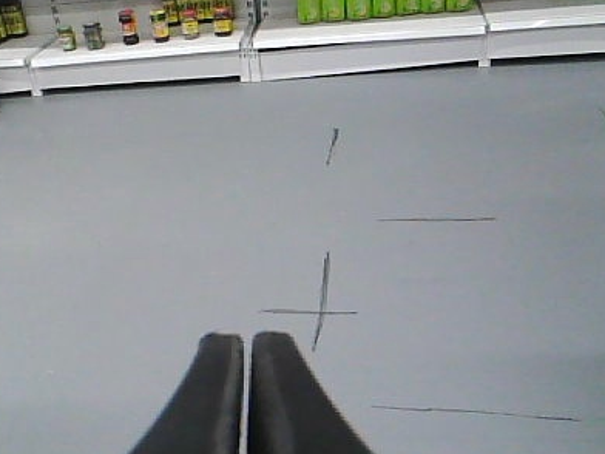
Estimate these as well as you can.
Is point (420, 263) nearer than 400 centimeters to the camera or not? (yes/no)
Yes.
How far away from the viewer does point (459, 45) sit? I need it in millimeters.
Approx. 2993 millimeters.
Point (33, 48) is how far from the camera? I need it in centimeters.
Approx. 328.7 centimeters.
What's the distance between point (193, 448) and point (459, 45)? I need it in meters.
Approx. 3.062 meters.
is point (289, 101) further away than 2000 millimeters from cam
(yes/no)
Yes.
